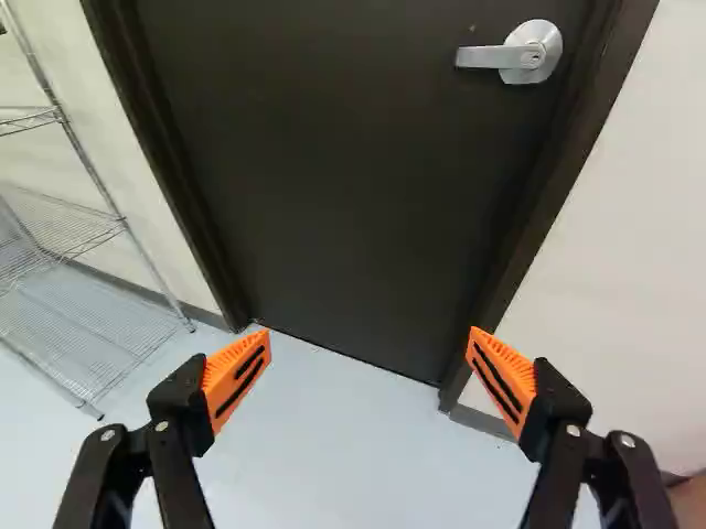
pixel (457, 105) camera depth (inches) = 18
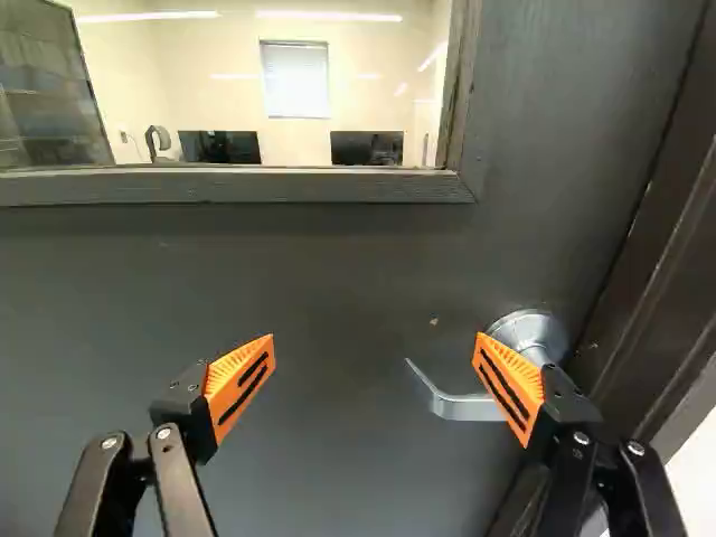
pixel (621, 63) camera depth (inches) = 7
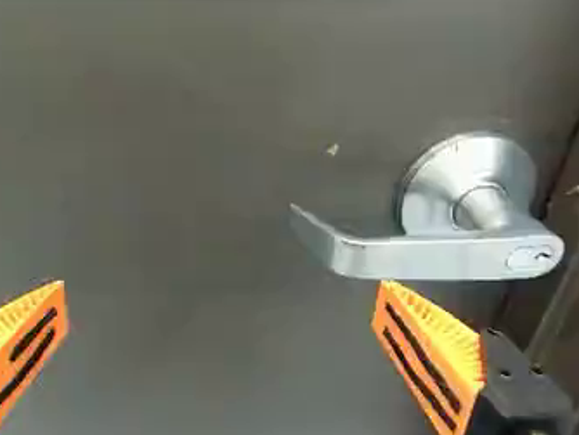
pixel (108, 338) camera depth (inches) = 12
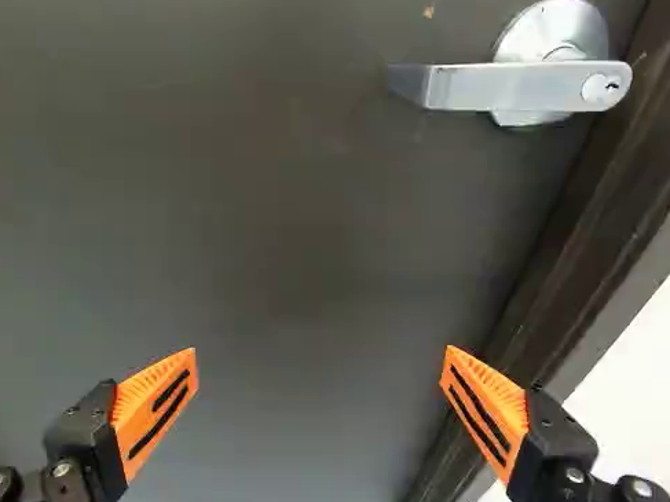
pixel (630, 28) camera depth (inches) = 10
